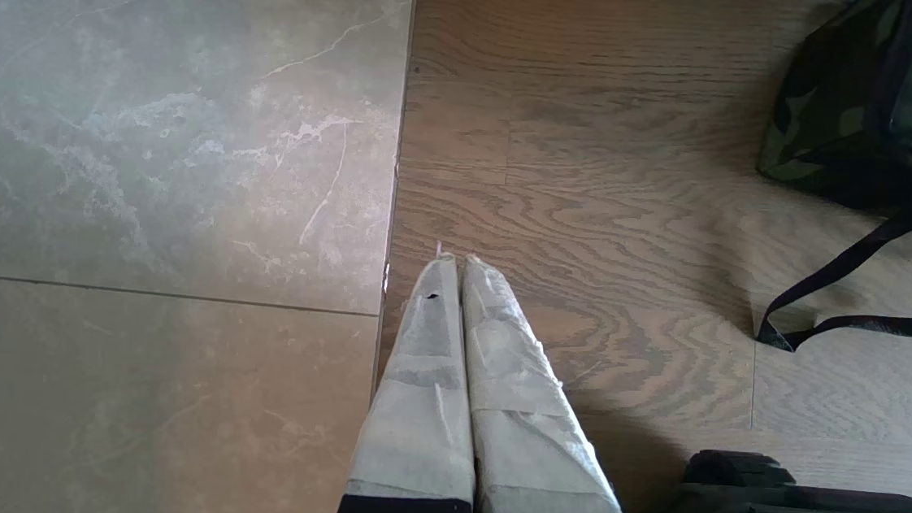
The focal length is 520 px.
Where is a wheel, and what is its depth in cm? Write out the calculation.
Location: (723, 468)
Endpoints: (687, 466), (787, 472)
Span in the image = sqrt((787 - 687)^2 + (472 - 466)^2) = 100 px
Physical span ≈ 10.0 cm
Distance from the camera = focal length * physical span / span in the image = 520 * 10.0 / 100 = 52.0 cm
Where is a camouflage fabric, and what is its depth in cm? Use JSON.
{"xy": [824, 157], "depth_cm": 54.4}
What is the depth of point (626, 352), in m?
0.61
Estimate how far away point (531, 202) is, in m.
0.62
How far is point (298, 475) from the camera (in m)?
0.59
